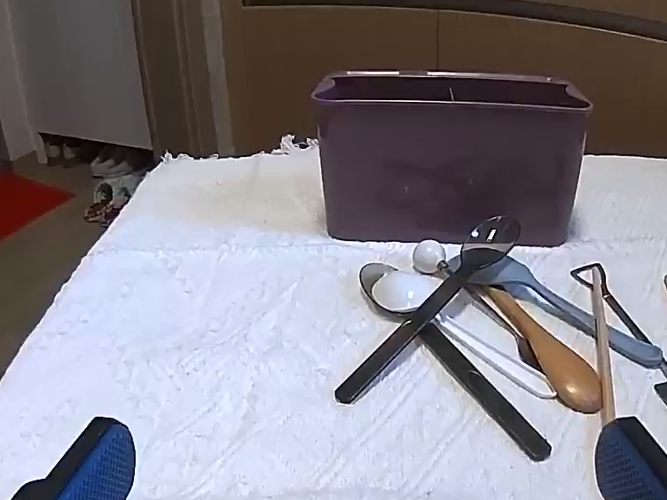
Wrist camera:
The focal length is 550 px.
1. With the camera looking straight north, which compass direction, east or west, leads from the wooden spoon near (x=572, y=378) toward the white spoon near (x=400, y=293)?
West
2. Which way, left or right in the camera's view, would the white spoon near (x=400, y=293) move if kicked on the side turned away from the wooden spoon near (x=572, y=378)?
Right
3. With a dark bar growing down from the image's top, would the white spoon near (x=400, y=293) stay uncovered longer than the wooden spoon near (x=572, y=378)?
No
